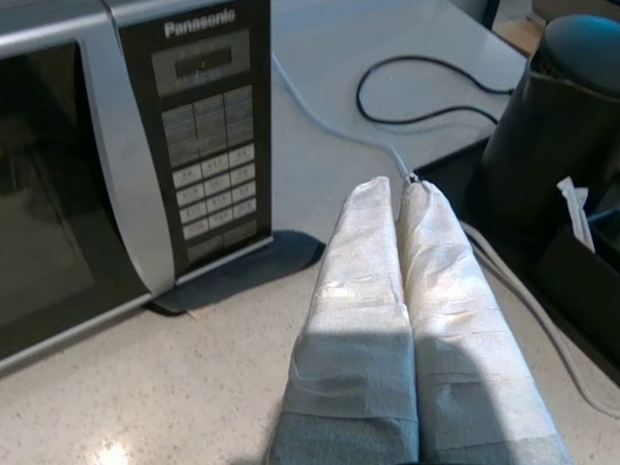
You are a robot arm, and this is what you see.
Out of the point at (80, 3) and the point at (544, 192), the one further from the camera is the point at (544, 192).
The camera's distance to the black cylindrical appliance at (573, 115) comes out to 18.1 inches.
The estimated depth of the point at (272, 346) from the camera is 19.7 inches.
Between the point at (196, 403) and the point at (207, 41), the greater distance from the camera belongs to the point at (196, 403).
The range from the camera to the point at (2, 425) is 17.5 inches.
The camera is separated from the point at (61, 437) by 17.4 inches.
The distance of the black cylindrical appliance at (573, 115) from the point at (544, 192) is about 3.5 inches.
